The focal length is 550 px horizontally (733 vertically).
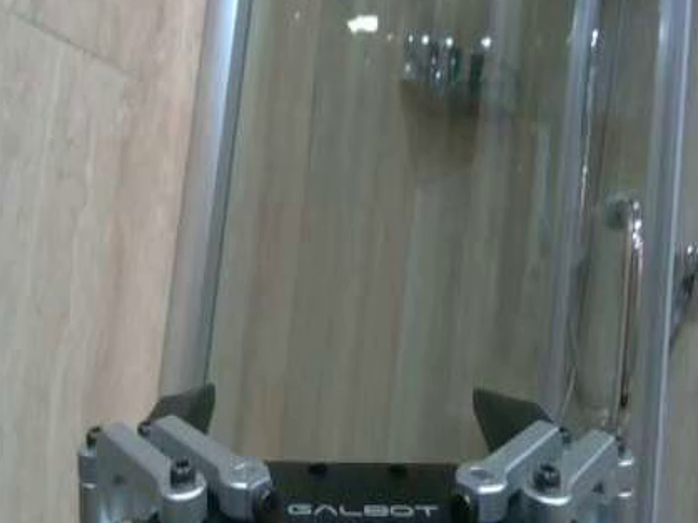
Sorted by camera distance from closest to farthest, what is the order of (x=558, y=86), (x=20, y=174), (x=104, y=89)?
(x=20, y=174) → (x=104, y=89) → (x=558, y=86)

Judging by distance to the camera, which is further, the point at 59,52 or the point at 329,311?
the point at 329,311

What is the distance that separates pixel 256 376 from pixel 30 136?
0.26 metres

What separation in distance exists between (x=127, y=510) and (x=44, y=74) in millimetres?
352

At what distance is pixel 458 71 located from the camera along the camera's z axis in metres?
0.55

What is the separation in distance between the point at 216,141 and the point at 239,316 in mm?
138

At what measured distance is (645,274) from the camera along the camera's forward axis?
468 mm

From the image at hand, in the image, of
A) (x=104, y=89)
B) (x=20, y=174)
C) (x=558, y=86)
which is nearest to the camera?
(x=20, y=174)

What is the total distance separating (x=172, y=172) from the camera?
53.9cm

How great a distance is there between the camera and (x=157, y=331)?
0.53 m

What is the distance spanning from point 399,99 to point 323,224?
0.12 m

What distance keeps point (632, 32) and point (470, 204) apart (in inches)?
7.01

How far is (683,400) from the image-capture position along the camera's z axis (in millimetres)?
1053

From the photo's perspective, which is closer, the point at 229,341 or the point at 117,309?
the point at 117,309

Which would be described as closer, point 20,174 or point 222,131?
point 20,174

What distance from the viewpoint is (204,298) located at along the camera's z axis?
1.783ft

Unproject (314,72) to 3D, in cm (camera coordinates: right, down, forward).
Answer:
(-3.6, -14.8, 55.9)

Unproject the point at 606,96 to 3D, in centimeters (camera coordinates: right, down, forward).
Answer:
(22.5, -10.9, 48.5)

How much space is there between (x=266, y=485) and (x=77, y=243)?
383 mm

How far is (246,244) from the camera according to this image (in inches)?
22.10

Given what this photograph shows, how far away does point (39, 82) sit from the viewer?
40.2cm

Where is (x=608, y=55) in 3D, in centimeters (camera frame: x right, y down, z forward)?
(22.8, -13.6, 48.5)

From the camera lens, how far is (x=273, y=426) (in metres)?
0.53
